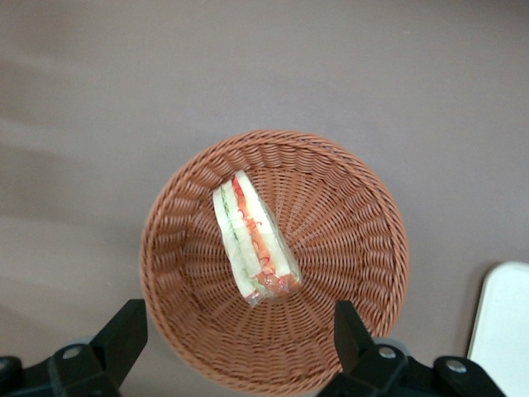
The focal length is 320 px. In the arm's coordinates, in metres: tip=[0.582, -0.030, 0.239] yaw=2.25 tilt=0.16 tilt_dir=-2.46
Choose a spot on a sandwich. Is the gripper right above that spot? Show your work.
Sandwich: pixel (255, 243)
Where the gripper would land: (252, 261)
Offset right in the image ≈ 0.003 m
Offset up in the image ≈ 0.015 m
Image right, in the arm's axes = (cos(yaw), sin(yaw)) = (cos(2.25), sin(2.25)) = (-0.628, 0.778)
Image up, in the arm's axes = (-sin(yaw), cos(yaw)) = (-0.778, -0.628)
Move = offset right × image right + offset up × image up = 0.003 × (-0.628, 0.778) + 0.015 × (-0.778, -0.628) = (-0.014, -0.007) m
Goal = tip + move = (0.582, -0.030) + (-0.014, -0.007) = (0.568, -0.037) m
Length of the move = √((-0.014)² + (-0.007)²) = 0.016 m
Lined up (within 0.02 m)? 0.016 < 0.02, so yes
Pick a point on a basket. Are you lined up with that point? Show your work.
Basket: pixel (364, 249)
Where the gripper would land: (252, 261)
Offset right in the image ≈ 0.131 m
Offset up in the image ≈ -0.007 m, after correcting for the viewing angle (in raw pixels, the point is above the landing spot)
Image right, in the arm's axes = (cos(yaw), sin(yaw)) = (cos(2.25), sin(2.25)) = (-0.628, 0.778)
Image up, in the arm's axes = (-sin(yaw), cos(yaw)) = (-0.778, -0.628)
Move = offset right × image right + offset up × image up = 0.131 × (-0.628, 0.778) + (-0.007) × (-0.778, -0.628) = (-0.077, 0.106) m
Goal = tip + move = (0.582, -0.030) + (-0.077, 0.106) = (0.505, 0.076) m
Length of the move = √((-0.077)² + 0.106²) = 0.131 m
Lined up (within 0.02 m)? 0.131 ≥ 0.02, so no
